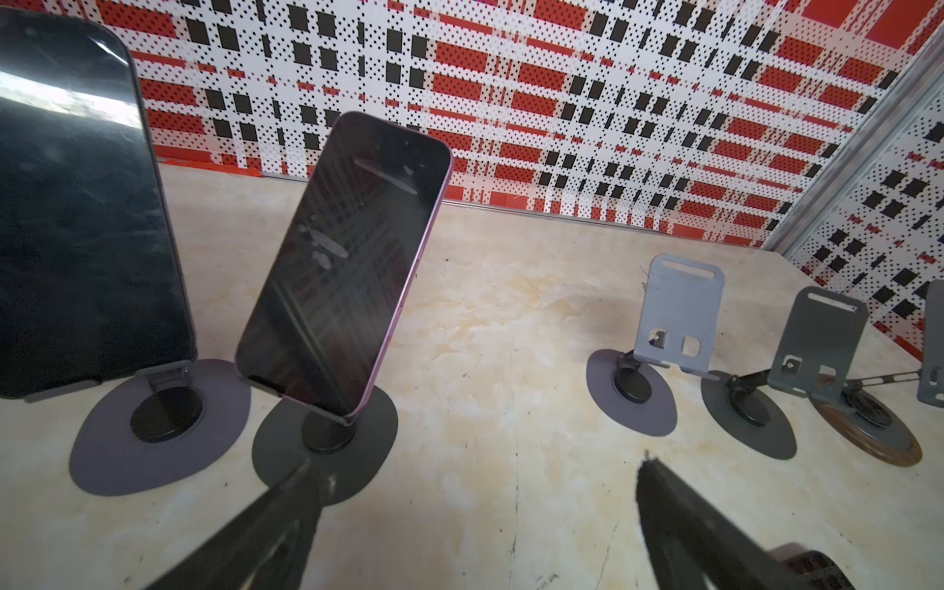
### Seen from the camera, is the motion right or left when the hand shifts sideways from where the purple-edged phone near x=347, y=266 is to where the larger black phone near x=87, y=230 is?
left

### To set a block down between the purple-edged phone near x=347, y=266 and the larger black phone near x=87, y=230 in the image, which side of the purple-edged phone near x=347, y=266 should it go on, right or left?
left

